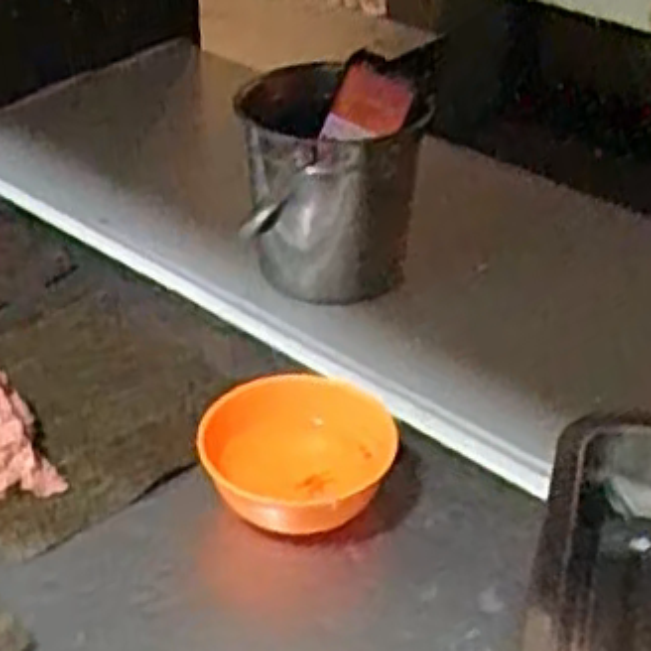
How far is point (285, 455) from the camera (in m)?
0.64
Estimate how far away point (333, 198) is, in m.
0.81
